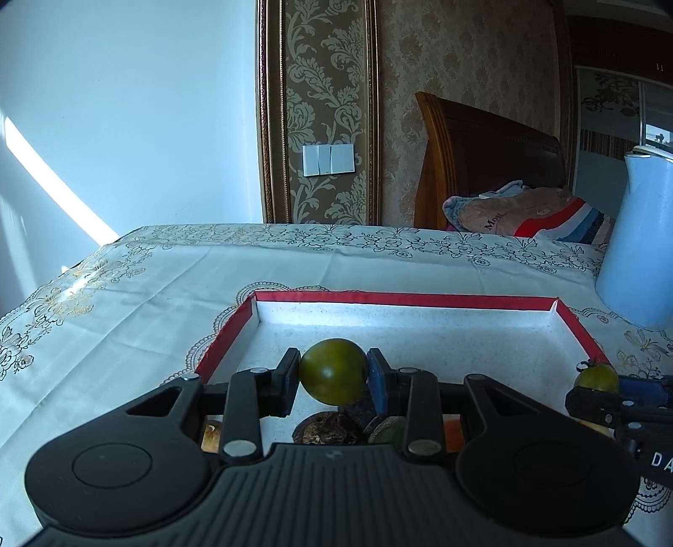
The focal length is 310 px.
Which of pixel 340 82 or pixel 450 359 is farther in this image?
pixel 340 82

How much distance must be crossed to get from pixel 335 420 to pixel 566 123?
308.6 cm

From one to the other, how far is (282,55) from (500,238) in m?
0.70

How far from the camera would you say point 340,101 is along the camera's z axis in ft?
2.73

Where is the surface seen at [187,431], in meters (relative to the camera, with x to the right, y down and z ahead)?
(-0.038, 0.040, 0.070)

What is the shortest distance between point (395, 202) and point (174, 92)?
854 mm

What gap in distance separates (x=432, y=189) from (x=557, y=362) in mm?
998

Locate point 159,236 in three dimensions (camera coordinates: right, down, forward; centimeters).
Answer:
(-35.4, -9.0, 57.3)

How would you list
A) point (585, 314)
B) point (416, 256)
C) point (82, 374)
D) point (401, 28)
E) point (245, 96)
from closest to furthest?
point (82, 374) < point (585, 314) < point (416, 256) < point (245, 96) < point (401, 28)

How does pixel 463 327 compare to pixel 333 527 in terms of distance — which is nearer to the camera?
pixel 333 527

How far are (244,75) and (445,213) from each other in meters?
0.81

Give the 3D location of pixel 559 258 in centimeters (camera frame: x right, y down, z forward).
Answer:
(40.7, -3.9, 45.7)

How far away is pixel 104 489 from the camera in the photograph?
3.8 centimetres

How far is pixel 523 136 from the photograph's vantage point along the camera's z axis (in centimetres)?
146.3

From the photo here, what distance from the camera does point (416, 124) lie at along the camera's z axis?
3.566ft

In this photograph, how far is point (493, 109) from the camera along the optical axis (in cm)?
134.0

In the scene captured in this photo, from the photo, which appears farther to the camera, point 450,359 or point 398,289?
point 398,289

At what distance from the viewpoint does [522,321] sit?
0.28 m

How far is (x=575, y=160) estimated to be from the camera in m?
2.31

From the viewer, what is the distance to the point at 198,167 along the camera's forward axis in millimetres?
745

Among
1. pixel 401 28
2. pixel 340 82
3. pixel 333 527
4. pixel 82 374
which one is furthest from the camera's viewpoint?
pixel 401 28

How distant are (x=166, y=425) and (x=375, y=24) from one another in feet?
3.74

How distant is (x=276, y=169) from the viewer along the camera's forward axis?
0.80 metres
